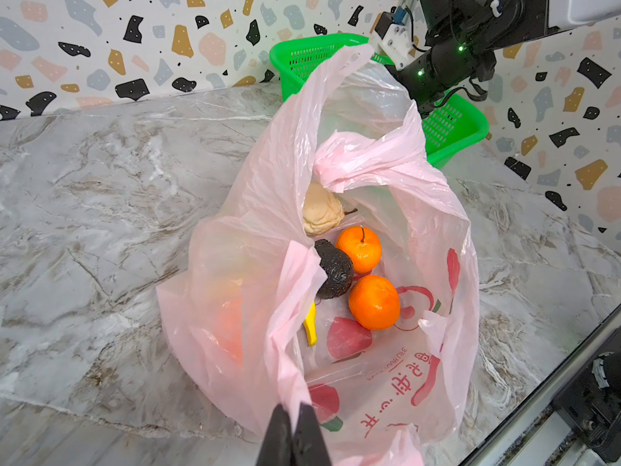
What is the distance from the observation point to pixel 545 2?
315 millimetres

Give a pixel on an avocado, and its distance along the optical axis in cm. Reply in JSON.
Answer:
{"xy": [335, 269], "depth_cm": 37.3}

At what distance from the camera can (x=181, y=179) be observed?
484 millimetres

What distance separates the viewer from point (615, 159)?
0.593 metres

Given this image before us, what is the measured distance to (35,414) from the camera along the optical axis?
0.271 metres

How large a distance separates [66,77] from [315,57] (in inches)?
18.08

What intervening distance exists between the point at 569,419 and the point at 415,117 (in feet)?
1.243

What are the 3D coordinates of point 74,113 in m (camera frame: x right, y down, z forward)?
(-0.410, -0.193, 0.533)

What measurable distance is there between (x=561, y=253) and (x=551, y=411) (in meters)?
0.270

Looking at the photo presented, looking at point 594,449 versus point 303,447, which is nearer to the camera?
point 303,447

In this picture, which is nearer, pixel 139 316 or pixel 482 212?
pixel 139 316

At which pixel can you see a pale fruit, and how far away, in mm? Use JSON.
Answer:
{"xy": [321, 213], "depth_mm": 414}

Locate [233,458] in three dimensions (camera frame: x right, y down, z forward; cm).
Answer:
(-7.3, 19.9, 28.0)

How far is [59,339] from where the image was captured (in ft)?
1.028

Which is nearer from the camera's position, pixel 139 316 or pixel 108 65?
pixel 139 316

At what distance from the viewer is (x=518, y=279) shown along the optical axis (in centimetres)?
48.3

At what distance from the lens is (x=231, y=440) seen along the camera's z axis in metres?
0.289

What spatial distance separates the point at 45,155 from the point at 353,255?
484mm

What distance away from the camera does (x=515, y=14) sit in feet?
1.071
